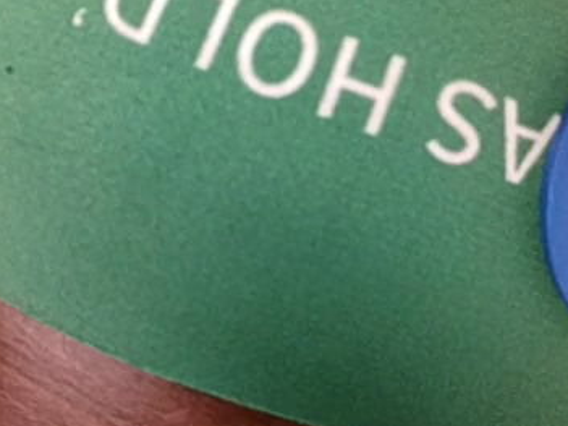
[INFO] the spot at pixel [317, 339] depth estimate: 7.4 cm.
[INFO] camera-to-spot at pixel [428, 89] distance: 6.4 cm.
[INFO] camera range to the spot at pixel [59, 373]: 8.1 cm.
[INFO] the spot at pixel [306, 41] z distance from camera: 6.4 cm.
